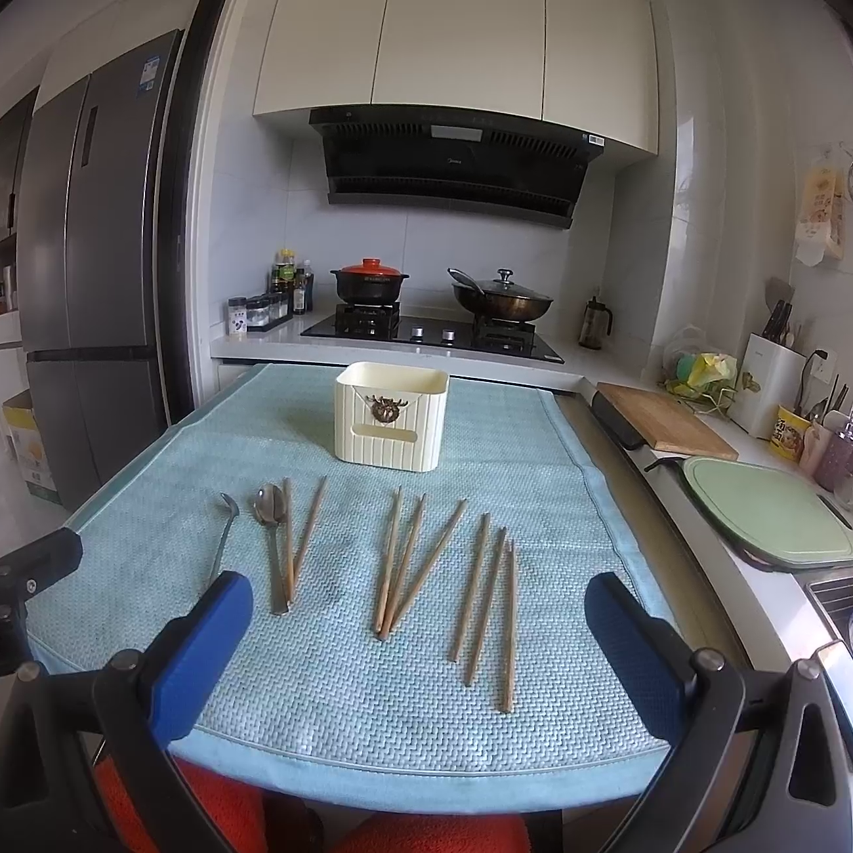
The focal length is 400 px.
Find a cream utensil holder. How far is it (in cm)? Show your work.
Location: (388, 407)
Edge pixels: (335, 409), (443, 422)
Span in pixels = √((443 − 335)² + (422 − 409)²) = 109 px
Real span ≈ 15.8 cm
Distance = focal length × real span ÷ span in pixels = 400 × 15.8 ÷ 109 = 58.0 cm
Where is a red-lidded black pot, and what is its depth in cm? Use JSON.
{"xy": [366, 283], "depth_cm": 114.6}
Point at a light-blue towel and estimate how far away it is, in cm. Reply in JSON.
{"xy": [319, 709], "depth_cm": 26.8}
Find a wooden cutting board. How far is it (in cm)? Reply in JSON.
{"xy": [661, 418], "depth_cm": 70.1}
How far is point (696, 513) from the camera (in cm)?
44.9
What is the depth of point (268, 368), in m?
1.00
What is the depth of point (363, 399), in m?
0.56
